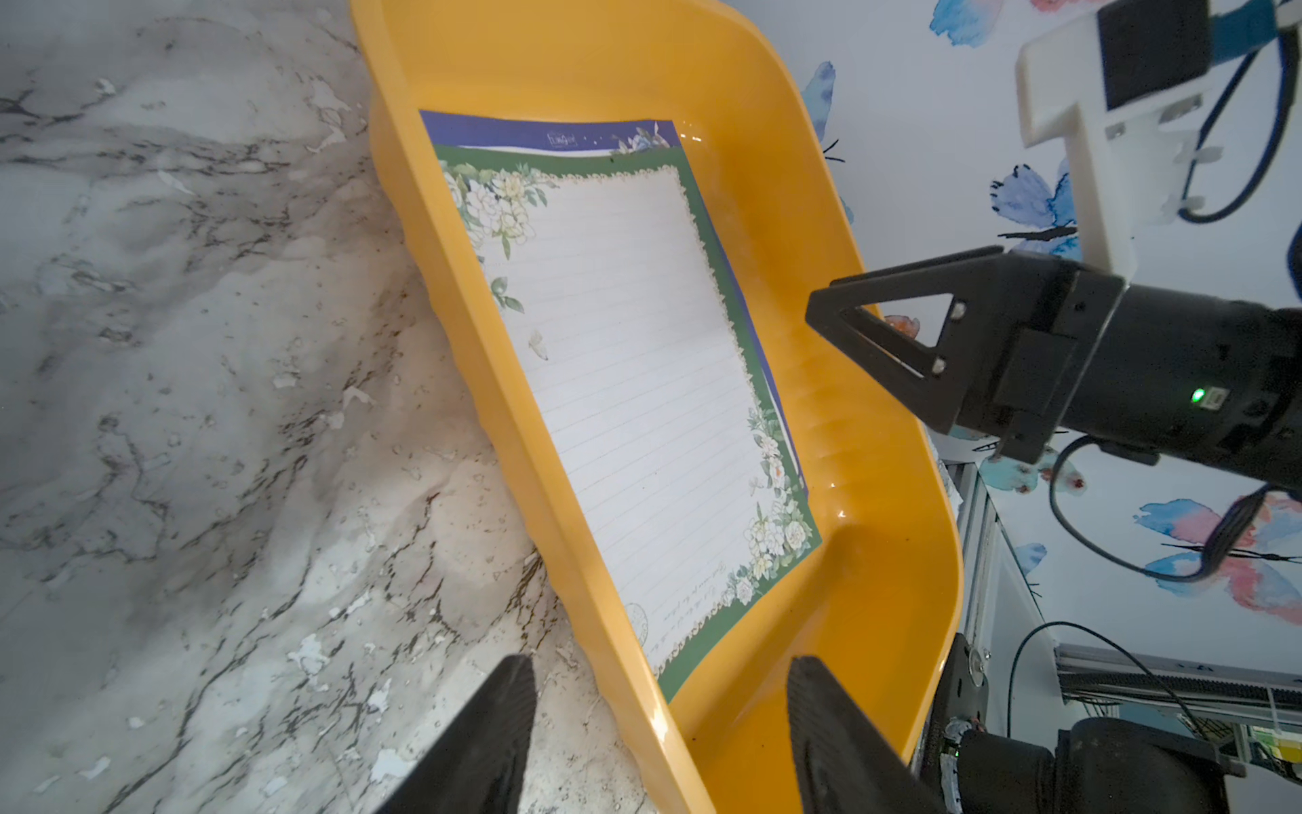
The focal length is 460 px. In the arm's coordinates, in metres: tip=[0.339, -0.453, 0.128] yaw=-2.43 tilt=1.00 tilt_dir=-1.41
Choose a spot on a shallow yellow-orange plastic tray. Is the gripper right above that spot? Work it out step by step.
Shallow yellow-orange plastic tray: at (571, 60)
Where the gripper would land: (482, 634)
Error right in the image ≈ -0.004 m
Error up in the image ≈ 0.227 m
Image right, in the arm's axes = (cos(yaw), sin(yaw)) = (cos(-2.43), sin(-2.43)) = (-0.757, -0.653)
Image up, in the arm's axes = (-sin(yaw), cos(yaw)) = (0.653, -0.757)
Move = error right · image right + error up · image up = -0.004 · (-0.757, -0.653) + 0.227 · (0.653, -0.757) = (0.151, -0.169) m
Target = tip + move = (0.339, -0.453) + (0.151, -0.169) = (0.490, -0.622) m
Length of the move = √(0.151² + (-0.169)²) = 0.227 m
Lined up (within 0.02 m)? 0.227 ≥ 0.02, so no
